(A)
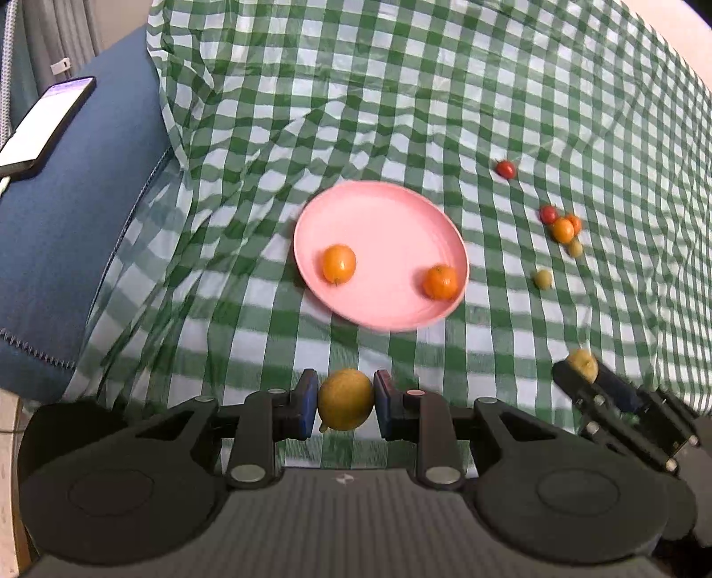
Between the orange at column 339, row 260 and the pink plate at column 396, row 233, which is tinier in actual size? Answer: The orange.
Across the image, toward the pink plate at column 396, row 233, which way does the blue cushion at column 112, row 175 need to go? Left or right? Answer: Right.
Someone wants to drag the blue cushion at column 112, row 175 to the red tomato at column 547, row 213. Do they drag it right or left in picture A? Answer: Right.
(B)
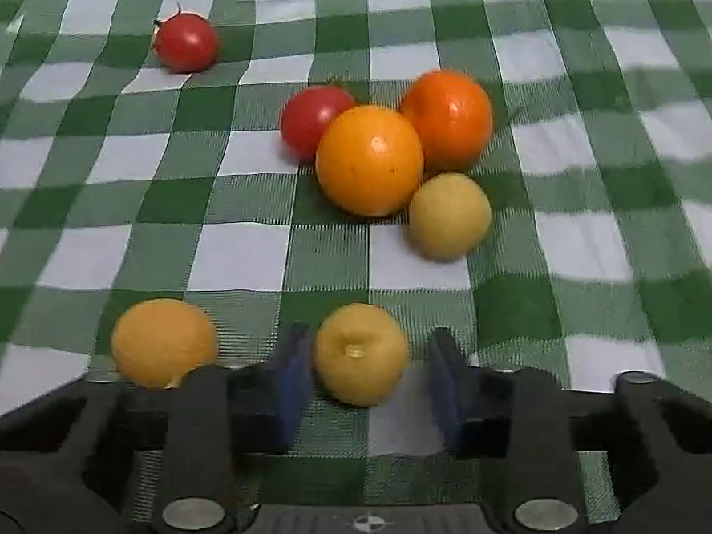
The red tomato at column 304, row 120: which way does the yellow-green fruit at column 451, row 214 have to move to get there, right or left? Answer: Left.
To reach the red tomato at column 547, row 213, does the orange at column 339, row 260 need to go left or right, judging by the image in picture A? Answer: Right.
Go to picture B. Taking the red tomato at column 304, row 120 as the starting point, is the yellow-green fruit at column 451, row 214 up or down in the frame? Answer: Down.
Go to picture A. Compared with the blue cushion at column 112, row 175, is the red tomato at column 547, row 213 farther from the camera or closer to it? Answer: Farther.
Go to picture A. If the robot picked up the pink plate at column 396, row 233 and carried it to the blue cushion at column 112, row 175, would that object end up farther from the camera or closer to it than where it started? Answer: Closer.
